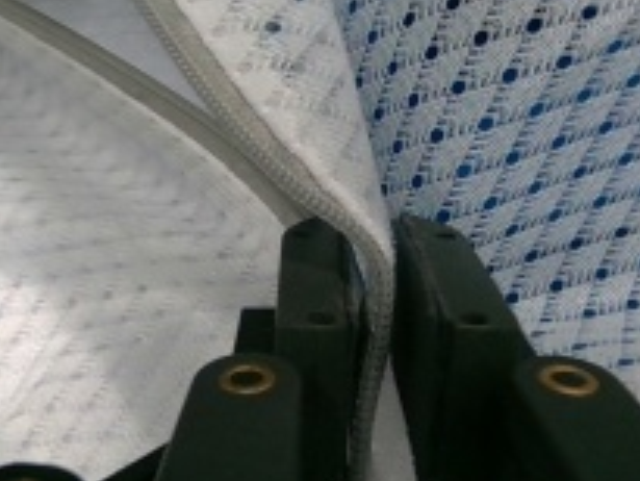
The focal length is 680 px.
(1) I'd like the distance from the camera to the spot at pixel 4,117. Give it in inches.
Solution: 6 inches
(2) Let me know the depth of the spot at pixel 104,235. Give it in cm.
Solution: 14 centimeters
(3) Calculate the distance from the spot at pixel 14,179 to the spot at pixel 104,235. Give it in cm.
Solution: 3 centimeters
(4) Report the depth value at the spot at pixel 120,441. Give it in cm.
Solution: 12 centimeters
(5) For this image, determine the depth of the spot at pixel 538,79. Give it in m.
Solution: 0.14 meters
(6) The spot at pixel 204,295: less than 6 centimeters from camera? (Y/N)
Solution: N
